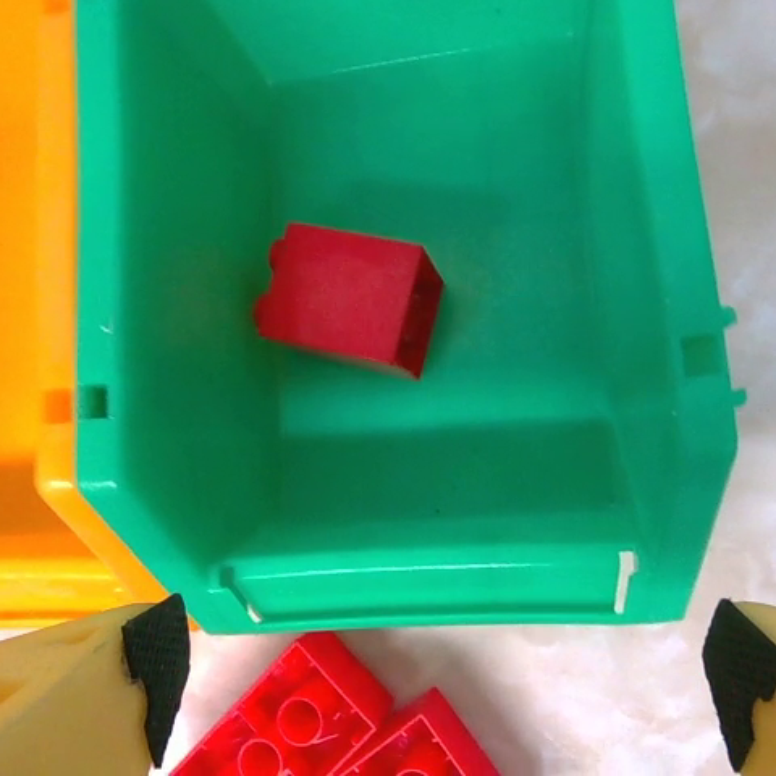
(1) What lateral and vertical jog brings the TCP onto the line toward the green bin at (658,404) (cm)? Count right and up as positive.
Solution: 4.1, 1.9
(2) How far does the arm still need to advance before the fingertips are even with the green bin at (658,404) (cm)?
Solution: 3.8
